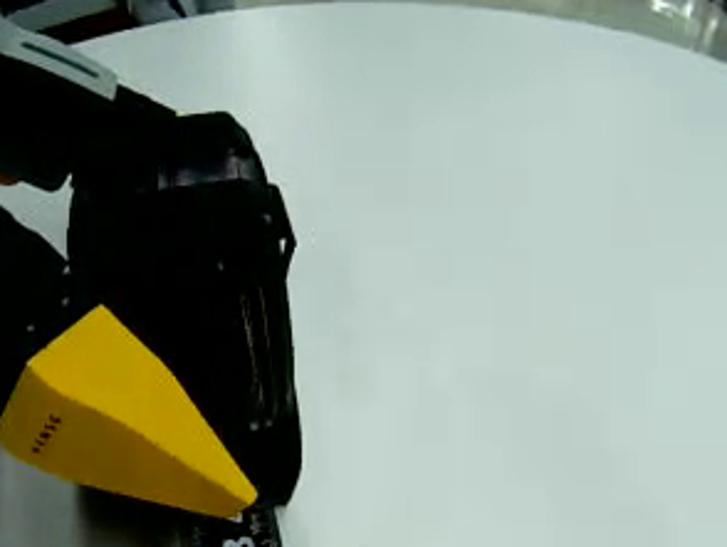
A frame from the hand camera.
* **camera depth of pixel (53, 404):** 7 cm
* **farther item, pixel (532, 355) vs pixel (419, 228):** pixel (419, 228)
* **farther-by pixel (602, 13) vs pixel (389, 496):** 300 cm
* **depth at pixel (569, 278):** 20 cm
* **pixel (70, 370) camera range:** 8 cm
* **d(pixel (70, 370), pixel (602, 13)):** 402 cm
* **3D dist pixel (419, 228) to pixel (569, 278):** 6 cm
